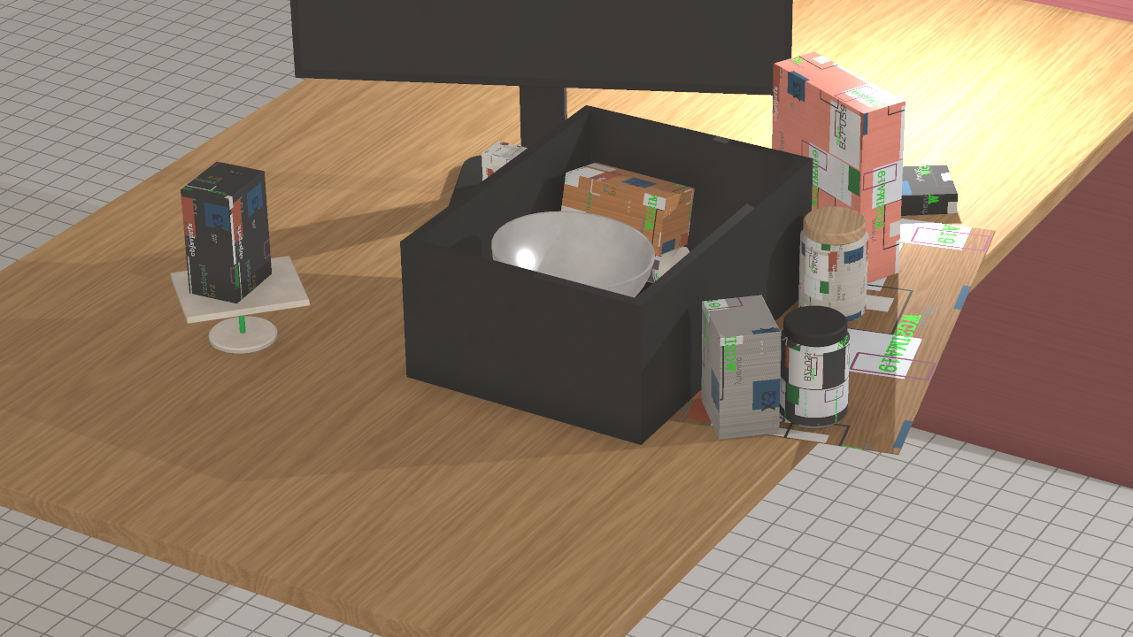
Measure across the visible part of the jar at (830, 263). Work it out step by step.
Actual size ≈ 7.6 cm
Edges: (799, 263), (866, 265)
Apparent size = sqrt((866 - 799)^2 + (265 - 263)^2) = 67 px
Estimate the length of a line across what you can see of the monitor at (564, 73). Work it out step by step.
Actual size ≈ 58.5 cm
Edges: (295, 73), (772, 73)
Apparent size = 772 - 295 = 477 px
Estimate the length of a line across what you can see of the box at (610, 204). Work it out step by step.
Actual size ≈ 15.0 cm
Edges: (564, 192), (689, 225)
Apparent size = sqrt((689 - 564)^2 + (225 - 192)^2) = 129 px
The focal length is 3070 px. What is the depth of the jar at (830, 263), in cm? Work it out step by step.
Distance from the camera = focal length * actual size / apparent size = 3070 * 7.6 / 67 = 348.2 cm
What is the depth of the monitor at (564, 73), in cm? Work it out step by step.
Distance from the camera = focal length * actual size / apparent size = 3070 * 58.5 / 477 = 376.5 cm
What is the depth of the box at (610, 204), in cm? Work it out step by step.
Distance from the camera = focal length * actual size / apparent size = 3070 * 15.0 / 129 = 357.0 cm
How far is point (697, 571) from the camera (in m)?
4.40
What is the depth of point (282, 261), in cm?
351.9
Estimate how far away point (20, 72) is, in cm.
596.4
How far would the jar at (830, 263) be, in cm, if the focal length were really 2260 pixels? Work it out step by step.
Distance from the camera = focal length * actual size / apparent size = 2260 * 7.6 / 67 = 256.4 cm
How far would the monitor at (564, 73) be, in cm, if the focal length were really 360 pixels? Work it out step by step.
Distance from the camera = focal length * actual size / apparent size = 360 * 58.5 / 477 = 44.2 cm
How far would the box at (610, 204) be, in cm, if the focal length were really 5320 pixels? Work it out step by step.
Distance from the camera = focal length * actual size / apparent size = 5320 * 15.0 / 129 = 618.6 cm
